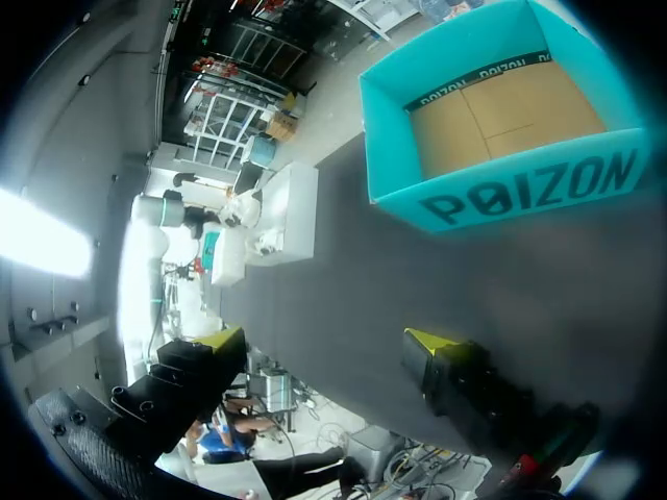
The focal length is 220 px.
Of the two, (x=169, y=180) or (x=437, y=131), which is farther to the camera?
(x=169, y=180)

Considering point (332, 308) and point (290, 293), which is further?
point (290, 293)

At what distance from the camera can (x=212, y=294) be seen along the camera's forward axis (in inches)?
86.04

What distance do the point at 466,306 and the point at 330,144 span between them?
7.203ft

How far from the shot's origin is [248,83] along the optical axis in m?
2.39

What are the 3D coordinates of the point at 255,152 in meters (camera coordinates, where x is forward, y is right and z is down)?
(3.331, -1.198, -1.673)

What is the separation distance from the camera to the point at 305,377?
22.57 inches

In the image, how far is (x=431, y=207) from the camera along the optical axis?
24.5 centimetres

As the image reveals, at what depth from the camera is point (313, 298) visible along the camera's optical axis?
0.60 metres

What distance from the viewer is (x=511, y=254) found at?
228mm

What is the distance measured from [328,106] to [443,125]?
253.7 cm

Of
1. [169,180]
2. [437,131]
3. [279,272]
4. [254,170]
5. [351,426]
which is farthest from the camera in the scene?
[169,180]

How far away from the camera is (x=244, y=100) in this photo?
2504 mm

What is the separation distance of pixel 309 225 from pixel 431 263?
1.274ft

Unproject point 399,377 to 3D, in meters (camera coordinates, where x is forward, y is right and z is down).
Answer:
(0.341, 0.134, 0.232)

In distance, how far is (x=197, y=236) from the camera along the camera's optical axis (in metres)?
0.71

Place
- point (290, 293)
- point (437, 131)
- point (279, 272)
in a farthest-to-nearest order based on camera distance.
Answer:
point (279, 272)
point (290, 293)
point (437, 131)

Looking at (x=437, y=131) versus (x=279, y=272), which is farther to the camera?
(x=279, y=272)

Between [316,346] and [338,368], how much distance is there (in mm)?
101

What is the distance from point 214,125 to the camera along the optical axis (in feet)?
10.96

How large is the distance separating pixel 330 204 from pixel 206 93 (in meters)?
3.15

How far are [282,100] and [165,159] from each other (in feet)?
10.32

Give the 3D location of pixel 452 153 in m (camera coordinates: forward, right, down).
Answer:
(0.311, 0.220, -0.171)
